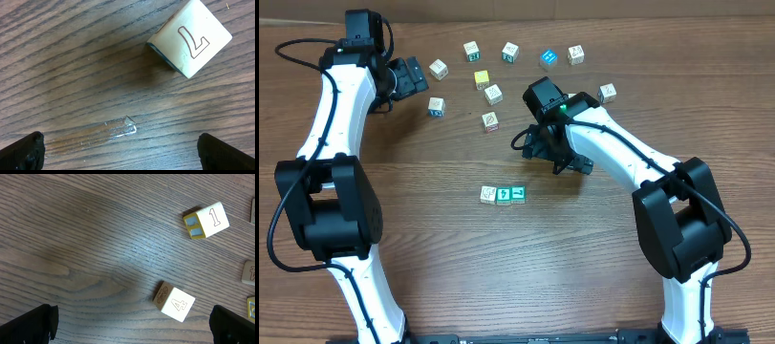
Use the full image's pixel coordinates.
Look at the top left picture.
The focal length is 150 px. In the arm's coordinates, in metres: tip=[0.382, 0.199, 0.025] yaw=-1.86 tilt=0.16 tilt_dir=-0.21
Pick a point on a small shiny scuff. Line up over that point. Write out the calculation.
Small shiny scuff: at (122, 128)
Spot straight below the gripper: (125, 117)
Gap right in the picture ~ -0.002 m
Gap up in the picture ~ -0.010 m
Picture right, in the arm's axes = (cos(yaw), sin(yaw)) = (cos(-1.86), sin(-1.86)) = (-0.285, -0.958)
Picture up, in the arm's axes = (-sin(yaw), cos(yaw)) = (0.958, -0.285)
Move = gap right * picture right + gap up * picture up = -0.002 * (-0.285, -0.958) + (-0.010) * (0.958, -0.285) = (-0.009, 0.005) m
Goal = tip + move = (0.382, 0.199) + (-0.009, 0.005) = (0.373, 0.204) m
Length of the move = sqrt((-0.009)**2 + 0.005**2) = 0.010 m
Already lined up (within 0.02 m)? 0.010 < 0.02, so yes
